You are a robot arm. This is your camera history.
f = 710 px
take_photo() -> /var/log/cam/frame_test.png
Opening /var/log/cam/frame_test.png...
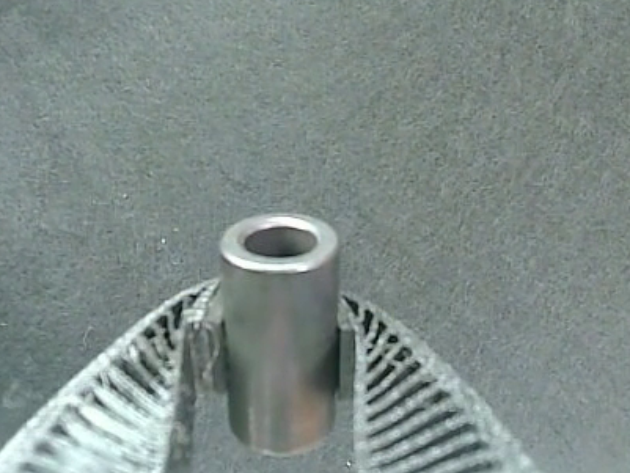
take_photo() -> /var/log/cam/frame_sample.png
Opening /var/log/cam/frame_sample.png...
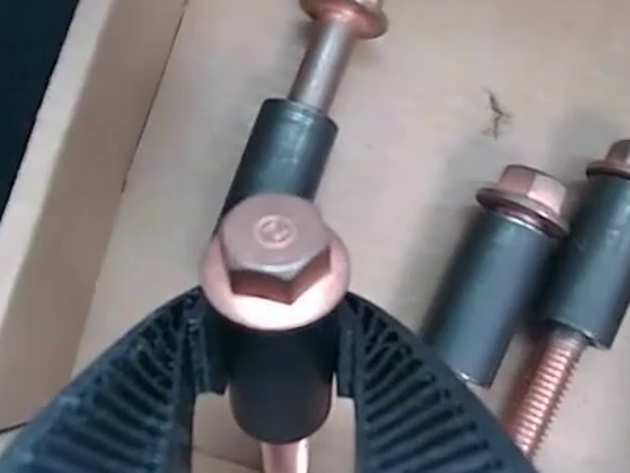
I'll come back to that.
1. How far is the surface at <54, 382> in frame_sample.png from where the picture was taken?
About 149 mm from the camera.
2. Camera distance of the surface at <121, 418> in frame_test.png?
The camera is 96 mm from the surface at <121, 418> in frame_test.png.
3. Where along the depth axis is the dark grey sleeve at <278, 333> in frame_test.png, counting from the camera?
It's about 115 mm away.
